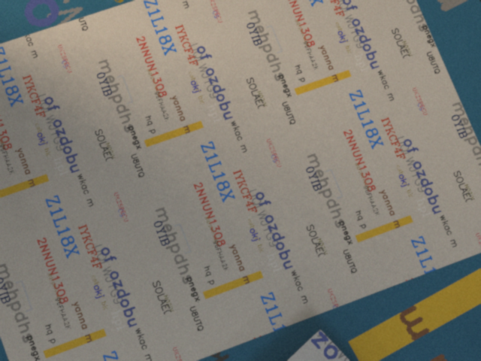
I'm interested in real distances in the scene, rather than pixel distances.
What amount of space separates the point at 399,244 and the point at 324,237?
4.4 centimetres

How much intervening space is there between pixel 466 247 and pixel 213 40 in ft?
0.62

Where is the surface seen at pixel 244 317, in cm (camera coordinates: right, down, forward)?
(0.2, 7.6, 77.3)

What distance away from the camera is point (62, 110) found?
2.598 ft

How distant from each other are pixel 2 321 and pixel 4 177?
0.266 ft

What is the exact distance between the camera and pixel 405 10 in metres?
0.83

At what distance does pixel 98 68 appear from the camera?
80.1cm

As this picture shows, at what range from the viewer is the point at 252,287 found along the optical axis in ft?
2.55

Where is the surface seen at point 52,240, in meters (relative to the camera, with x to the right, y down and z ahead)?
(-0.105, 0.033, 0.772)

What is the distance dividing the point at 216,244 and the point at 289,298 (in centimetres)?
5.1

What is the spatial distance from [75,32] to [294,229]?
0.17 meters

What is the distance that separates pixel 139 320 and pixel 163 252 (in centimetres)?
4.1

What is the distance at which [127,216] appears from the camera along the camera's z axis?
2.561ft

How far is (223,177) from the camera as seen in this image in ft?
2.60

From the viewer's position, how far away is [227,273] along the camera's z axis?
2.554 feet

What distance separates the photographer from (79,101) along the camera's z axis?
794mm

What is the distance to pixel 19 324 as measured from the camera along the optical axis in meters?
0.76

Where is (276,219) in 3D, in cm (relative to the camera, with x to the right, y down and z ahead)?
(2.0, 2.2, 78.9)
